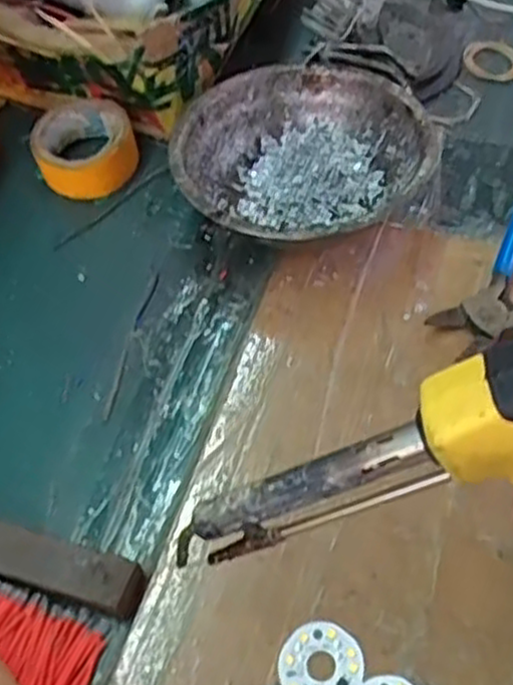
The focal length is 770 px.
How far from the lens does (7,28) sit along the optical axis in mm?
424

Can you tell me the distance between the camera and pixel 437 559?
30.0cm

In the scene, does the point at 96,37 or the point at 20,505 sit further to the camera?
the point at 96,37

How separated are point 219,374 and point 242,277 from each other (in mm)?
58

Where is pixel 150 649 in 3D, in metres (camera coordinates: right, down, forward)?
(-0.040, 0.117, 0.296)

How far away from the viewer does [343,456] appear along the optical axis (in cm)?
23.3

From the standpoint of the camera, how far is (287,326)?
0.367 metres

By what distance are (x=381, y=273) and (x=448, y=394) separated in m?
0.182

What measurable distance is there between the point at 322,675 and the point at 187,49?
31.7 cm

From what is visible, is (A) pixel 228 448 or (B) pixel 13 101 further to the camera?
(B) pixel 13 101

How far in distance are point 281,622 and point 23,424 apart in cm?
15.1

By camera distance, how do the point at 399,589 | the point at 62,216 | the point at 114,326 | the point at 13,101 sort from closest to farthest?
1. the point at 399,589
2. the point at 114,326
3. the point at 62,216
4. the point at 13,101

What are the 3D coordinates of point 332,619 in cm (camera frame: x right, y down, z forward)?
(2.9, 10.6, 29.3)

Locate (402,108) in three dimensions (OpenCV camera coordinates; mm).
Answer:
(76, -121, 399)

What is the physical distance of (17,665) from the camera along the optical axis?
11.39 inches

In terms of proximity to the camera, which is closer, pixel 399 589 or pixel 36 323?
pixel 399 589

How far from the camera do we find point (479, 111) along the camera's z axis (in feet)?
1.440

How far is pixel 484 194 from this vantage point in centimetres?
41.0

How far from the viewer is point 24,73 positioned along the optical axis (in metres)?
0.454

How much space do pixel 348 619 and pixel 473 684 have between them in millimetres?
50

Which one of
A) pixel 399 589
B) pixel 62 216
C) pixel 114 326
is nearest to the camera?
pixel 399 589

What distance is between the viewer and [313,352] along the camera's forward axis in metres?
0.360

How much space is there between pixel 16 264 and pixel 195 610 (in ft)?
0.674
